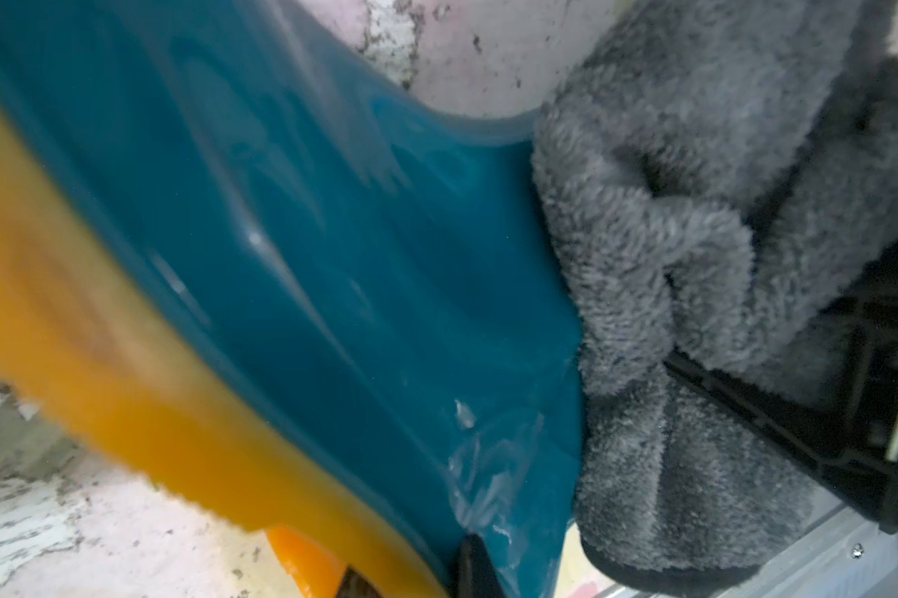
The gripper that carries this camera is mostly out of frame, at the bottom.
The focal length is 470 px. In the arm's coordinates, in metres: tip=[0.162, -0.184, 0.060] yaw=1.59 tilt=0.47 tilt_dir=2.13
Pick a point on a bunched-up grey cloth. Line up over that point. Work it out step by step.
Bunched-up grey cloth: pixel (717, 200)
Going straight down, the gripper lands at: (346, 438)
Offset right in the image ≈ 0.075 m
Offset up in the image ≈ 0.068 m
Image right, in the arm's axes = (cos(yaw), sin(yaw)) = (cos(1.59), sin(1.59)) = (-0.019, 1.000)
Image up, in the arm's axes = (-sin(yaw), cos(yaw)) = (-1.000, -0.019)
Move = offset right × image right + offset up × image up = 0.075 × (-0.019, 1.000) + 0.068 × (-1.000, -0.019) = (-0.069, 0.074) m
Target = tip + move = (0.162, -0.184) + (-0.069, 0.074) = (0.093, -0.110) m
Length of the move = √((-0.069)² + 0.074²) = 0.101 m
Lined up already (within 0.02 m)? 0.101 ≥ 0.02, so no
